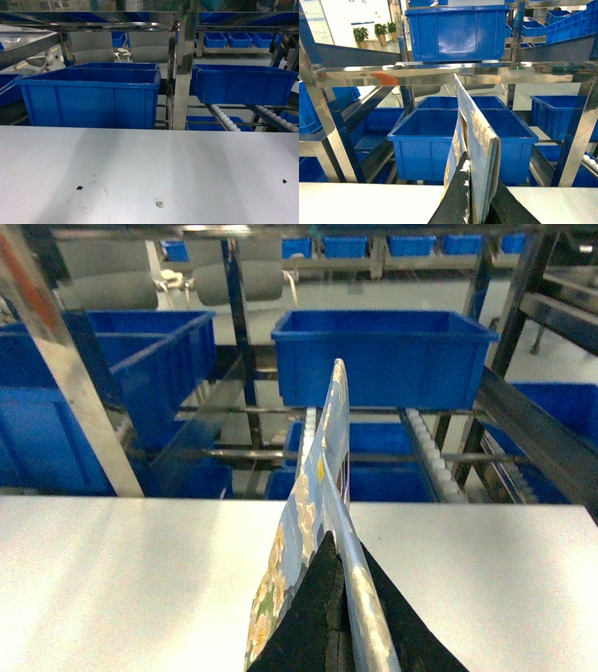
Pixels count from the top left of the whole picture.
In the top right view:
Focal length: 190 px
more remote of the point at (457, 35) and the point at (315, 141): The point at (457, 35).
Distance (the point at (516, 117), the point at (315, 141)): 0.687 metres.
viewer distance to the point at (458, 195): 0.067 metres.
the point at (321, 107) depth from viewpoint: 0.464 metres.
